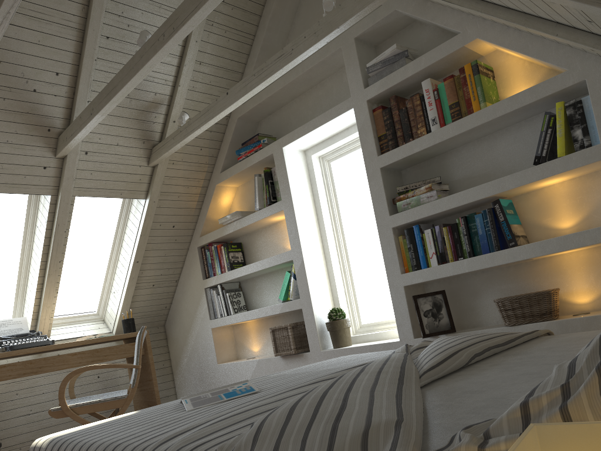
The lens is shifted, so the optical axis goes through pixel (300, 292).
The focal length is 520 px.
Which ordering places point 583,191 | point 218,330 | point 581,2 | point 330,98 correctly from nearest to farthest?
1. point 581,2
2. point 583,191
3. point 330,98
4. point 218,330

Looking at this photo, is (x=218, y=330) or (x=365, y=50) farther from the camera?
(x=218, y=330)

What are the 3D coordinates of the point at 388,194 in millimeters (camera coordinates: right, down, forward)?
(481, -533, 2812)

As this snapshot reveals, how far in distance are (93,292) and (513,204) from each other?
320 cm

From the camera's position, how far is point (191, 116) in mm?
3460

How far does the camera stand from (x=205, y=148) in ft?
12.1

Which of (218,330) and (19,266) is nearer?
(19,266)

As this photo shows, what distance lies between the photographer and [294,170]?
336 centimetres

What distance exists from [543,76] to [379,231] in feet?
3.46

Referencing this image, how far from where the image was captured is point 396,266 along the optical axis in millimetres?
2779

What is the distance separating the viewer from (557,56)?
6.98ft

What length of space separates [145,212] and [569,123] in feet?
8.77

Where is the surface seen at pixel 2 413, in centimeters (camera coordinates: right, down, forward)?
(-206, 84, 357)

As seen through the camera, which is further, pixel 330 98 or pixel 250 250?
pixel 250 250

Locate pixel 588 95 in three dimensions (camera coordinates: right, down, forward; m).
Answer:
(1.17, -0.80, 2.09)

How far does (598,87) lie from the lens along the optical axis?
6.68 ft

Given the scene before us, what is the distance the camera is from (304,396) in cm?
97

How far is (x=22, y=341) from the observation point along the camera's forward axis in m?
3.41

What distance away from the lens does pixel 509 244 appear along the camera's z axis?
2375mm

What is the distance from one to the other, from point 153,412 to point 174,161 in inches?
95.8

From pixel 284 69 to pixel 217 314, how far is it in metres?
2.02

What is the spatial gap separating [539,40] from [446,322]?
4.33 feet

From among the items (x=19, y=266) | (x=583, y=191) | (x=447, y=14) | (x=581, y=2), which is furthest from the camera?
(x=19, y=266)
